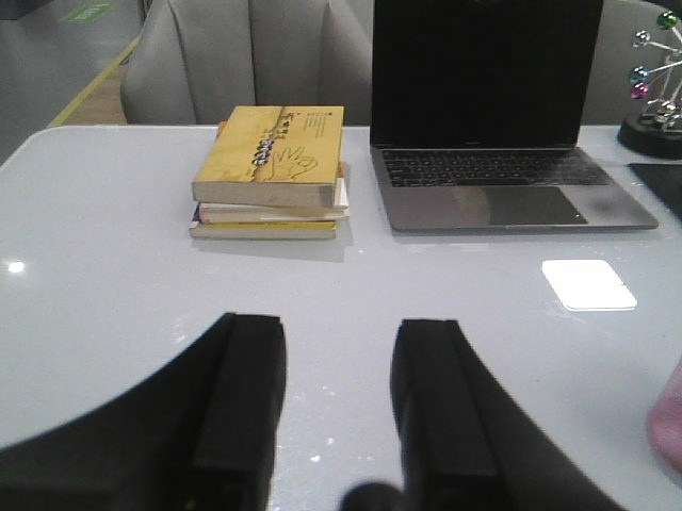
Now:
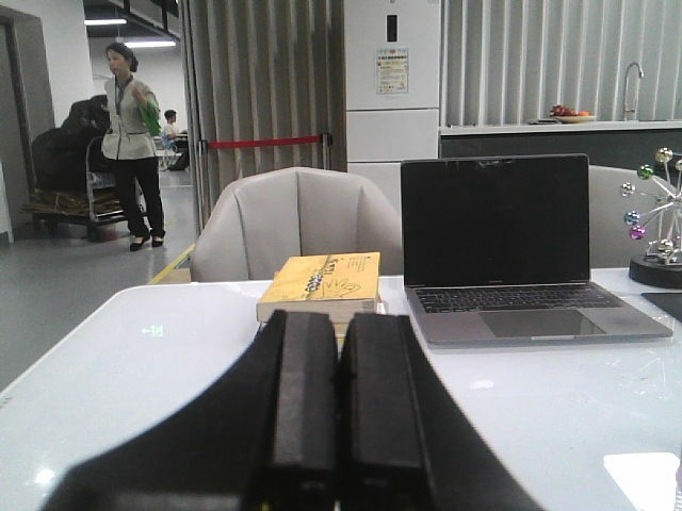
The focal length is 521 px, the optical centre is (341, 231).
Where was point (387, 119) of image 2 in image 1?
out of view
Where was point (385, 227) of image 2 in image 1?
[353, 57]
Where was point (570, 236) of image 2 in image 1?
[565, 94]
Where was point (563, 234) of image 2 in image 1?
[557, 91]
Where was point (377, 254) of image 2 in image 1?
[341, 110]
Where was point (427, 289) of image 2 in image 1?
[396, 150]
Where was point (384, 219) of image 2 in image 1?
[352, 47]
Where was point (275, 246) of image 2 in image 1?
[223, 74]
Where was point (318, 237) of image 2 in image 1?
[274, 66]
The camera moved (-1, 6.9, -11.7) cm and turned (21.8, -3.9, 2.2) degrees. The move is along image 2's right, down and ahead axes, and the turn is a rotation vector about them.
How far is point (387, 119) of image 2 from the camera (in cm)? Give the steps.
Match in image 1: out of view, so can't triangulate
Estimated depth ≈ 336.0 cm
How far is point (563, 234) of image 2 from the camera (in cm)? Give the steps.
Match in image 1: (557, 91)
Lens distortion: small
Without the rotation = (557, 91) rotated by (-21.8, 3.9, -2.2) degrees = (591, 283)
Shift in y = 283 − 234 = 49 px
Pixels from centre = 283 − 231 = 52 px
Depth = (focal length × move down − pixels from centre × move ahead) ÷ shift = (521 × 6.9 − 52 × (-11.7)) ÷ 49 = (3594.9 − (-608.4)) ÷ 49 = 4203.3 ÷ 49 = 85.8 cm
